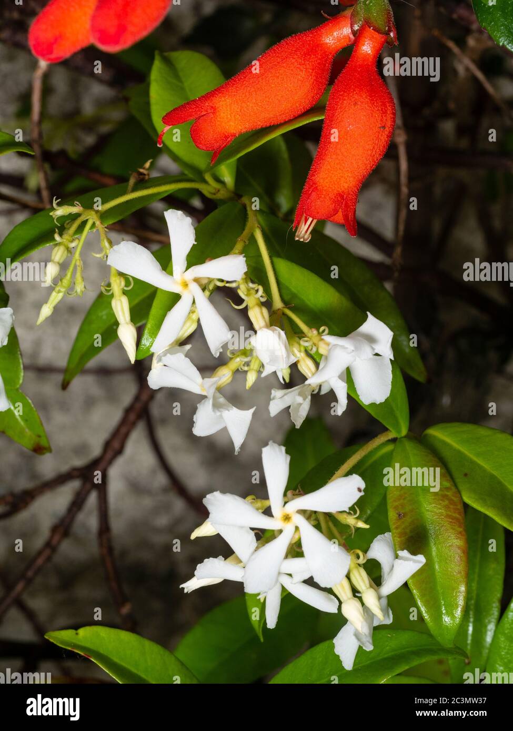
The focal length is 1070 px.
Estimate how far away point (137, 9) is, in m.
0.194
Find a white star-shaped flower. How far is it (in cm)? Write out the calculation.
Position in the image: (287, 522)
Edges: (208, 496), (348, 554)
Size in the image = √((348 − 208)² + (554 − 496)²) = 152 px
True size ≈ 2.7 cm
Distance = focal length × true size ÷ size in the image = 1070 × 2.7 ÷ 152 = 19.0 cm
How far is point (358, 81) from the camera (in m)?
0.182
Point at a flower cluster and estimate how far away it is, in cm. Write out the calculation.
Position in the image: (260, 346)
Edges: (111, 280), (381, 400)
Size in the image = √((381 − 111)² + (400 − 280)²) = 295 px
True size ≈ 5.2 cm
Distance = focal length × true size ÷ size in the image = 1070 × 5.2 ÷ 295 = 18.9 cm
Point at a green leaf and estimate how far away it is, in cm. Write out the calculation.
Position in the image: (430, 536)
Edges: (408, 438), (451, 642)
Size in the image = √((451 − 408)² + (642 − 438)²) = 208 px
True size ≈ 4.1 cm
Distance = focal length × true size ÷ size in the image = 1070 × 4.1 ÷ 208 = 21.1 cm
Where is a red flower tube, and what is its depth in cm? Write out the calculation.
Position in the image: (348, 140)
Edges: (307, 240), (379, 33)
Size in the image = √((379 − 307)² + (240 − 33)²) = 219 px
True size ≈ 3.7 cm
Distance = focal length × true size ÷ size in the image = 1070 × 3.7 ÷ 219 = 18.1 cm
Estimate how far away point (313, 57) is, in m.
0.187
